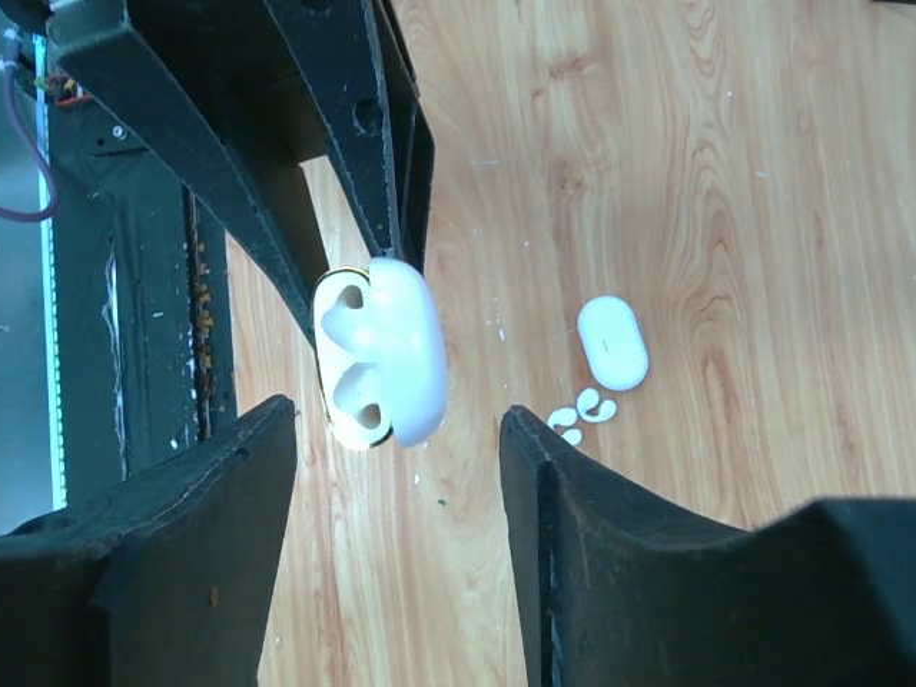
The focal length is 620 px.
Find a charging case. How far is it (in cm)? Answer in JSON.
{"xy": [382, 361], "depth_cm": 15.9}
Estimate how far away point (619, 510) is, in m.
0.081
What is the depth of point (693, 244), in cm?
44.6
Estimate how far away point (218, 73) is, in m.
0.164
